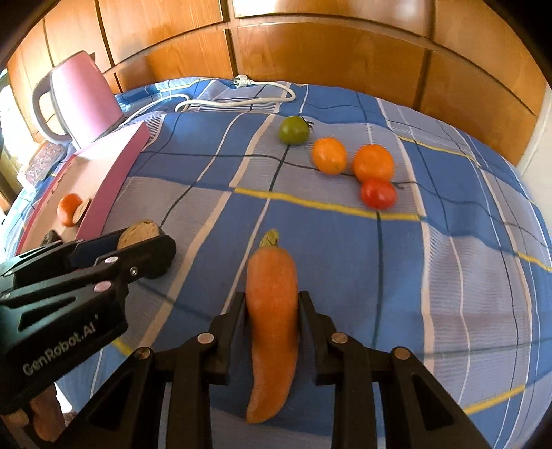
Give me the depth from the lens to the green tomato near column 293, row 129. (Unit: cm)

20.0

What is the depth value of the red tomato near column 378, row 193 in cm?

15.0

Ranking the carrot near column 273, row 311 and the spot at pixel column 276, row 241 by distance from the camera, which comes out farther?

spot at pixel column 276, row 241

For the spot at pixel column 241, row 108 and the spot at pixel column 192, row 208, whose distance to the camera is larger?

spot at pixel column 241, row 108

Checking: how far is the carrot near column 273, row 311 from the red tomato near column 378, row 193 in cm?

12.1

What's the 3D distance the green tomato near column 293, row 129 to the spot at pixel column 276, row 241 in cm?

13.9

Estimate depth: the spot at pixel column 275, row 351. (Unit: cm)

9.4

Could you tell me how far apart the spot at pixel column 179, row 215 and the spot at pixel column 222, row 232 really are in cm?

4.6

